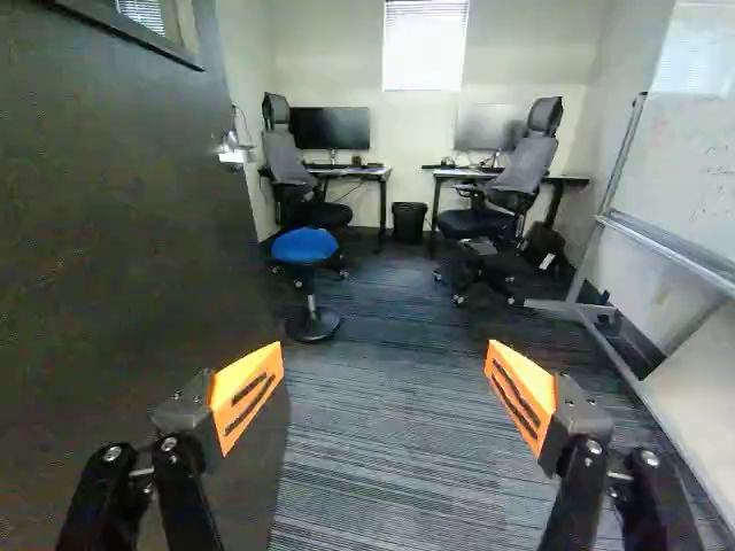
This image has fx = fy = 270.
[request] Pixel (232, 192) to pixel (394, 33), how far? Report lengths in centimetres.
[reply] 280.1 cm
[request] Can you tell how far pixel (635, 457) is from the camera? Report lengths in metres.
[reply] 0.101 m
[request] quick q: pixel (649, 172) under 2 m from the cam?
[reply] yes
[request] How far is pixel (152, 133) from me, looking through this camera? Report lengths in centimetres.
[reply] 31.4 cm
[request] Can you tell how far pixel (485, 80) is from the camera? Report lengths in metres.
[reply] 2.414 m
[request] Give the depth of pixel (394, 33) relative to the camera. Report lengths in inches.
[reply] 93.3 in
